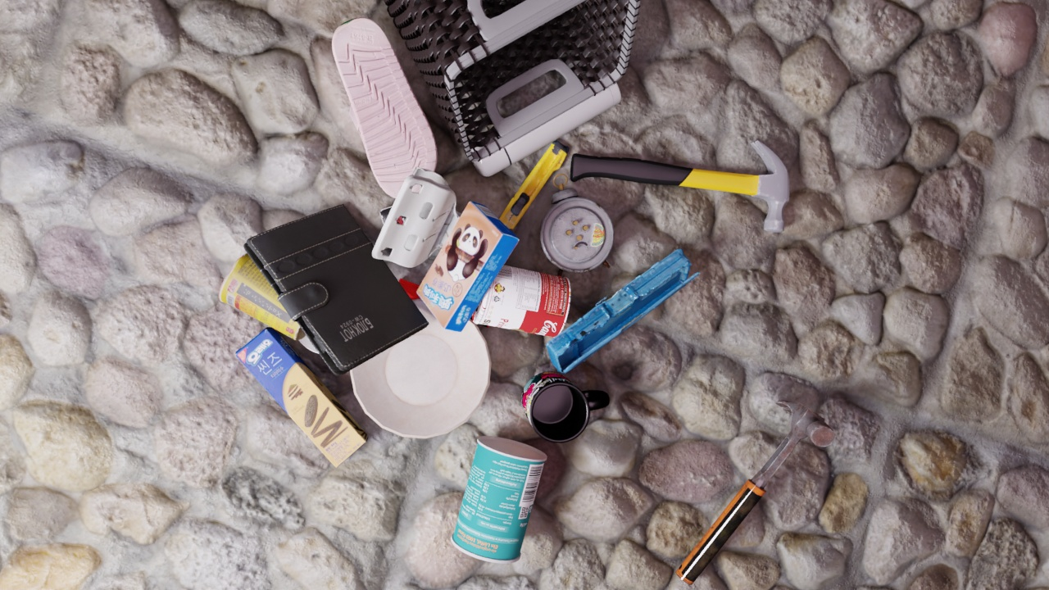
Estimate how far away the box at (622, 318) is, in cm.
104.4
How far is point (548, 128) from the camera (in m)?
1.020
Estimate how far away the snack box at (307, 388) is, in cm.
102.4
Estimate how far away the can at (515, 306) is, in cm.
103.1
